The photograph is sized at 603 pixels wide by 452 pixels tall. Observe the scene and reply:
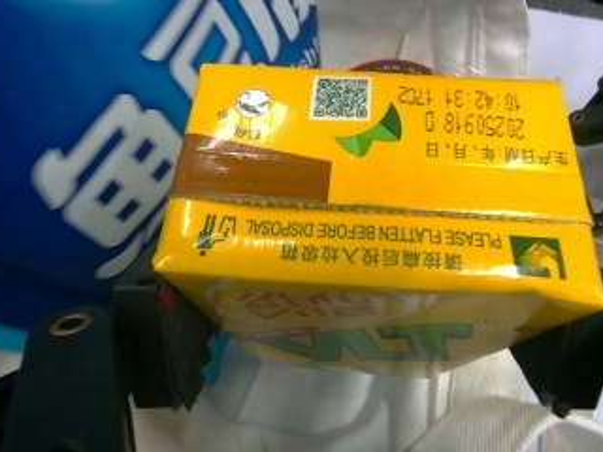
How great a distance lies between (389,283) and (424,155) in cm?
2.4

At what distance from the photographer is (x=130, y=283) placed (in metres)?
0.070

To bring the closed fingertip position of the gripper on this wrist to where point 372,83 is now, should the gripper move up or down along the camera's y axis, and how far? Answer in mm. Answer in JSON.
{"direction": "up", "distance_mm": 35}

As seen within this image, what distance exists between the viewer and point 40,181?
0.082 m

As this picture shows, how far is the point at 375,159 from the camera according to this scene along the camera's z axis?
0.235 feet

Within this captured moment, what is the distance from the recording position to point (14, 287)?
91 millimetres

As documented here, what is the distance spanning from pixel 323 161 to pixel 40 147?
5.5 cm

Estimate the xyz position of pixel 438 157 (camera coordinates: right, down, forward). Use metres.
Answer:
(0.024, -0.012, 0.071)

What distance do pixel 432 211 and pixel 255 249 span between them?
30mm

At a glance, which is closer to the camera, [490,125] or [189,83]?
[490,125]

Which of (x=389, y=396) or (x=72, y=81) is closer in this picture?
(x=72, y=81)

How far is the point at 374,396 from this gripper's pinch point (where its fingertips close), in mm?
120

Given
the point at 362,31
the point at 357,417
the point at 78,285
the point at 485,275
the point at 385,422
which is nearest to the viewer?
the point at 485,275

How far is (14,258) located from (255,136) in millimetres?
57

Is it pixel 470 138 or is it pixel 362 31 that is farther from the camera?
pixel 362 31

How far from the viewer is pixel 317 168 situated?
0.072 metres

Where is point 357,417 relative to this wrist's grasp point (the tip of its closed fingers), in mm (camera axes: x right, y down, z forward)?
(14, 85, 84)

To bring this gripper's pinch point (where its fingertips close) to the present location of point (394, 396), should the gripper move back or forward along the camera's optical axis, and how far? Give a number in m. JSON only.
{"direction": "forward", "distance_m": 0.067}

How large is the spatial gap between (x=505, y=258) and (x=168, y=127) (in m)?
0.082

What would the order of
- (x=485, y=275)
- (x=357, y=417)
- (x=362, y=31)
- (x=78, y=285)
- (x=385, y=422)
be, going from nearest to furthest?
(x=485, y=275)
(x=78, y=285)
(x=385, y=422)
(x=357, y=417)
(x=362, y=31)

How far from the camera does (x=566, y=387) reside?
74mm

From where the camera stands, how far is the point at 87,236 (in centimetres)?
9.5

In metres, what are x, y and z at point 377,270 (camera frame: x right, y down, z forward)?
(0.012, 0.007, 0.065)

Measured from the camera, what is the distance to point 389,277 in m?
0.065

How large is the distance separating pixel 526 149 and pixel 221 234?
0.055 metres

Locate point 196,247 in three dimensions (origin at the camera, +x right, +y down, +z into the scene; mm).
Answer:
(-17, 4, 68)

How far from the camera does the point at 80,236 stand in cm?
9.4
